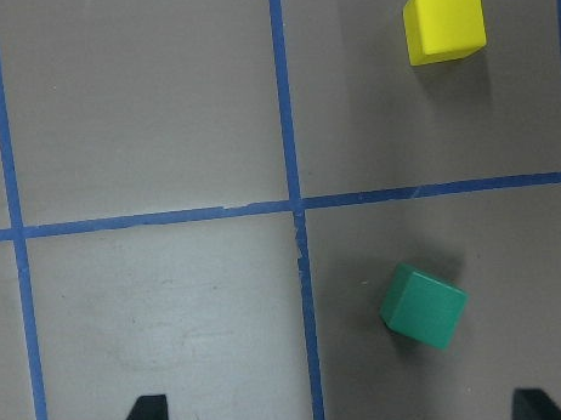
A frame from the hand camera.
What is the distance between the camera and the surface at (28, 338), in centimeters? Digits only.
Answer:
49.5
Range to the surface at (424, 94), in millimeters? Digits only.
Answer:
479
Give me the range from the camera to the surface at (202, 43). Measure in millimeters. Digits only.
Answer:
476
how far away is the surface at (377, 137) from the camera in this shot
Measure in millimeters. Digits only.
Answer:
482
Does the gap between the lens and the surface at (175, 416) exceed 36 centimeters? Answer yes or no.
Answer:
yes
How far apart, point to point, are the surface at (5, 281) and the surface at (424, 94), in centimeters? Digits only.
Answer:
39.5
